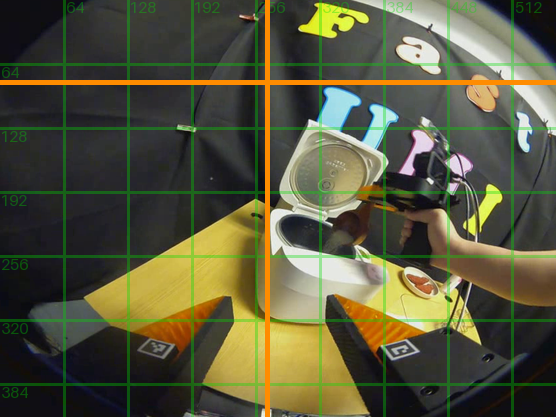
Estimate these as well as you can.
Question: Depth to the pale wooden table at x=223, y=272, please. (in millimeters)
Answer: 458mm

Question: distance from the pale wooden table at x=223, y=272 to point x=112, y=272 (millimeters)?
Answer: 701mm

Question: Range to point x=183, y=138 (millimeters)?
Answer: 817mm

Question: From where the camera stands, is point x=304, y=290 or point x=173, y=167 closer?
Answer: point x=304, y=290

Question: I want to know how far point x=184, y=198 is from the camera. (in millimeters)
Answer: 940mm

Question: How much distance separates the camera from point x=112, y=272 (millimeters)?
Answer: 712mm

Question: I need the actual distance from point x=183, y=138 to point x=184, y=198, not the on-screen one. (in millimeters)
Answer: 315mm

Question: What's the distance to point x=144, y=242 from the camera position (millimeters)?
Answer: 874mm

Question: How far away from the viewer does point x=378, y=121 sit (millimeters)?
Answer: 744mm

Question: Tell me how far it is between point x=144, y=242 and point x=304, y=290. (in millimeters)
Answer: 882mm

